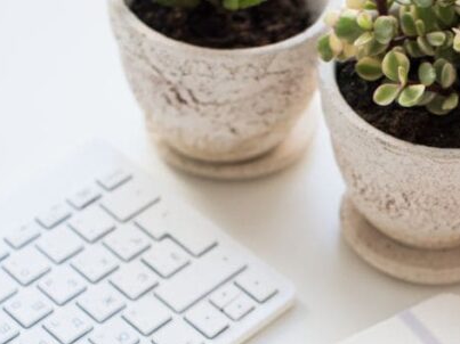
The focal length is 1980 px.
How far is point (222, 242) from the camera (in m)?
0.813
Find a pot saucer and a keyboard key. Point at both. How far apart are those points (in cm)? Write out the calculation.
Pot saucer: pixel (433, 258), depth ≈ 81.9 cm
Keyboard key: pixel (198, 281), depth ≈ 79.6 cm
Difference across the image ≈ 9.5 cm
Depth difference = 81.9 − 79.6 = 2.3 cm
Distance = √(difference across the image² + depth difference²) = √(9.5² + 2.3²) = 9.8 cm
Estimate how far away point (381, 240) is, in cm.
82.2
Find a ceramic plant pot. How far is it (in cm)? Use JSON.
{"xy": [428, 196], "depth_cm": 77.7}
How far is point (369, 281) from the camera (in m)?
0.820
